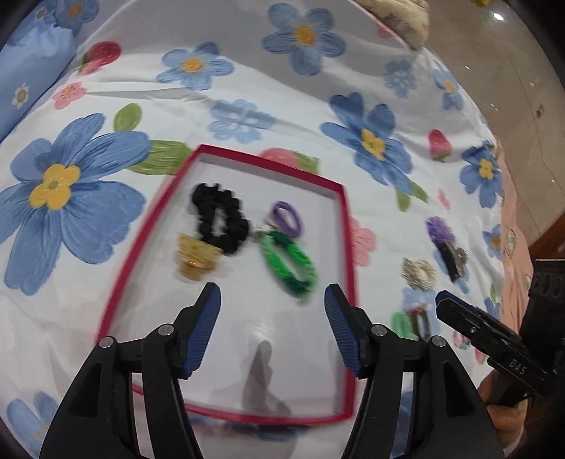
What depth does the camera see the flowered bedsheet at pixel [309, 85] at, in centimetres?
38.2 cm
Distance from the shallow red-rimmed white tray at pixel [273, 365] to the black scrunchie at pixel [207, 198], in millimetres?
181 mm
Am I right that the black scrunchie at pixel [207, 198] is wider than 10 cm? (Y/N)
N
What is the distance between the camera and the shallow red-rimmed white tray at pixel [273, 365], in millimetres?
166 mm
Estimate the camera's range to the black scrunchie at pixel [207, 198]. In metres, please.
0.228 m
